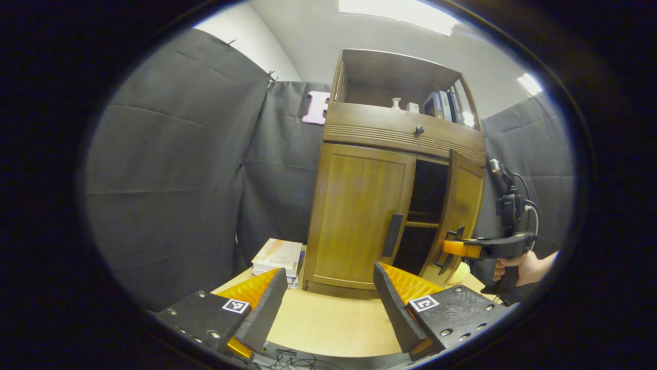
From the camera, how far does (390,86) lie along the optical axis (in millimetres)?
713

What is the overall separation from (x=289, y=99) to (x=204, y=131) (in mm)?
678

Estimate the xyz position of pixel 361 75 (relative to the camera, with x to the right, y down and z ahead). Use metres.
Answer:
(0.188, -0.686, 0.679)

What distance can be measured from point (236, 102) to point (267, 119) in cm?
27.9

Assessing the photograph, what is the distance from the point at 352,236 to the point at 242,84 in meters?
1.215

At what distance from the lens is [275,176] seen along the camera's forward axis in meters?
1.021

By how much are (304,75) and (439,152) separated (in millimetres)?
2486

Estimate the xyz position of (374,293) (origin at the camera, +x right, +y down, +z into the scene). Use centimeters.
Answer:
(19.6, 48.8, 51.6)

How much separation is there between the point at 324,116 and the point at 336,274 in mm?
1071

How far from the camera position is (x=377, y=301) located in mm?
477

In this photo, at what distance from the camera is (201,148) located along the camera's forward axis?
65.0 centimetres

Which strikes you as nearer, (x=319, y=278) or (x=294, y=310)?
(x=294, y=310)

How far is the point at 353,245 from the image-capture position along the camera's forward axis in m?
0.484

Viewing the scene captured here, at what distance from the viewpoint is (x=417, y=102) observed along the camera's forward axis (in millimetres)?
732

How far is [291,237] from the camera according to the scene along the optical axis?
1.033 meters

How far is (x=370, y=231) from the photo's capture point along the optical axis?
47.3cm

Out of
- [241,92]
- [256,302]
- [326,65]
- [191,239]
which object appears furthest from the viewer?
[326,65]

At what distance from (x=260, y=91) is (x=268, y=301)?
4.442 ft

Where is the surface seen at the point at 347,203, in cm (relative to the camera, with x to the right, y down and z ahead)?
(6.2, 5.4, 47.8)

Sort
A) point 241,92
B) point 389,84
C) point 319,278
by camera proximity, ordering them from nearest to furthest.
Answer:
1. point 319,278
2. point 389,84
3. point 241,92

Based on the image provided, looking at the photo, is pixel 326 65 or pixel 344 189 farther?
pixel 326 65

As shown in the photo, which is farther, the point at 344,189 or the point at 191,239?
the point at 191,239

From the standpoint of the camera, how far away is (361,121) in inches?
18.48
